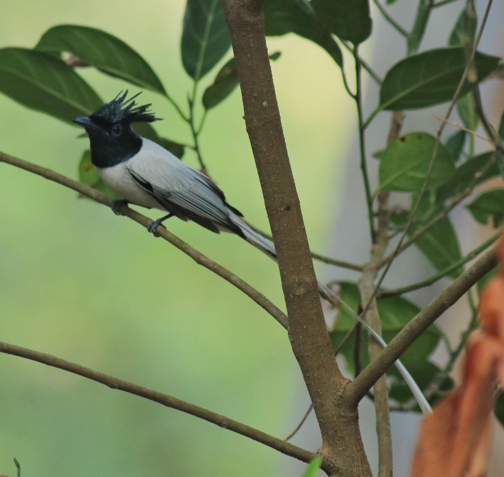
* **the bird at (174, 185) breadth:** 6 centimeters
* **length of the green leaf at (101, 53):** 9 centimeters
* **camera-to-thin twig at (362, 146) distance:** 59 centimeters
